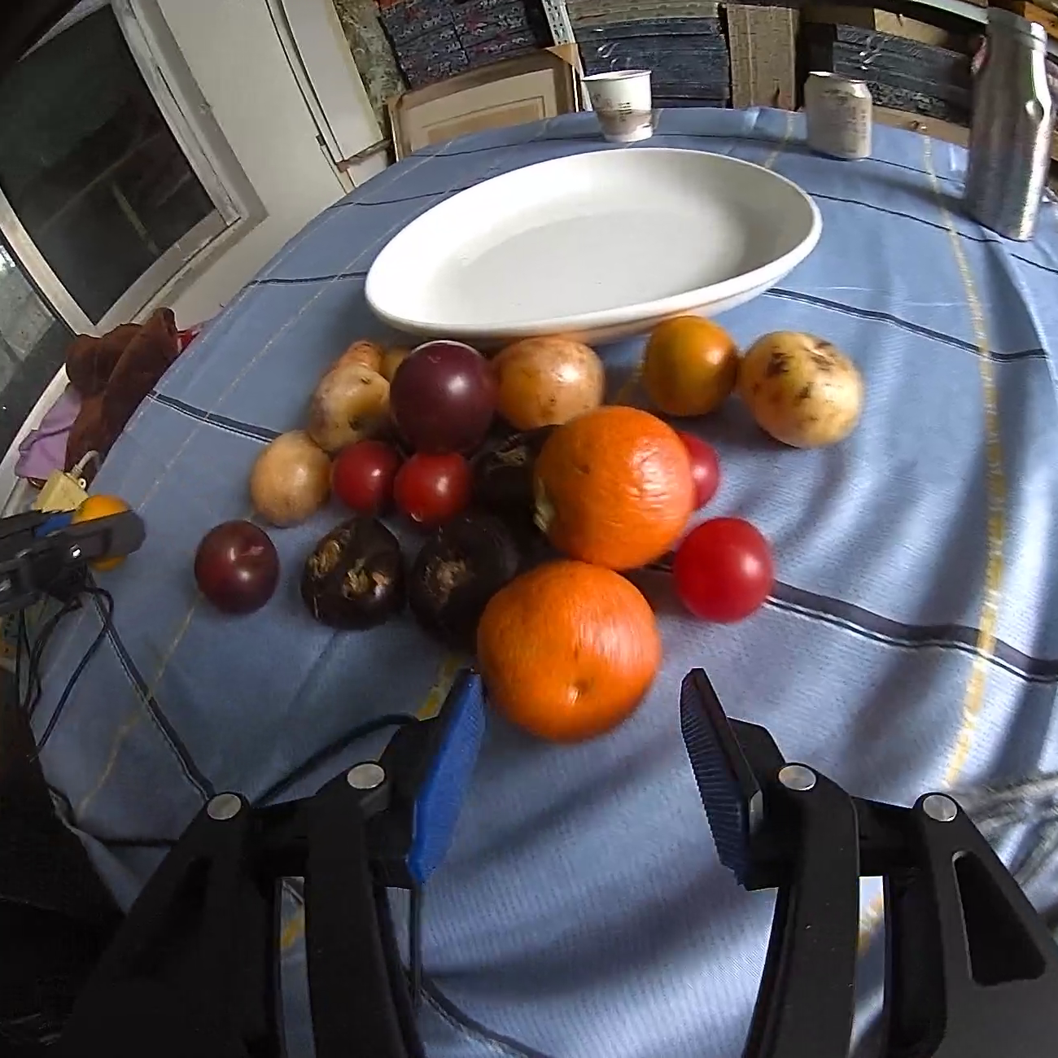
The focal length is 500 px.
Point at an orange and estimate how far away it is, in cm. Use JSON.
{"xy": [569, 648], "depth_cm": 11.1}
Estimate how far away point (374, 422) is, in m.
0.199
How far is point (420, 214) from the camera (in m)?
0.383
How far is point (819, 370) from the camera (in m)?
0.139
